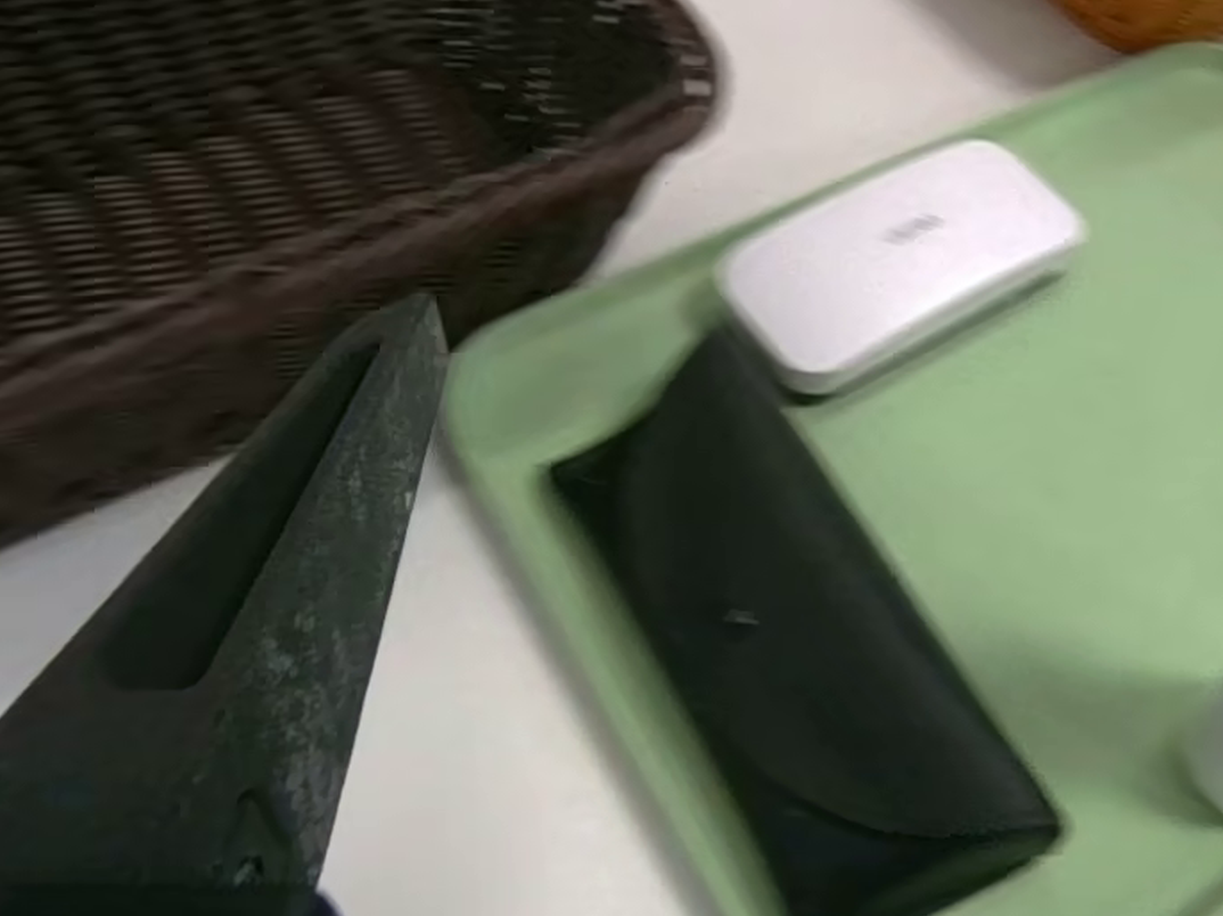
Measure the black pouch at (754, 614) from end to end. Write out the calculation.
True span ~ 15.4 cm
Edges: (631, 425), (945, 906)
Span in pixels = sqrt((945 - 631)**2 + (906 - 425)**2) = 574 px
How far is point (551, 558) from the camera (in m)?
0.34
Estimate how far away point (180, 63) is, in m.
0.41
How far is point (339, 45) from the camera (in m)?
0.44
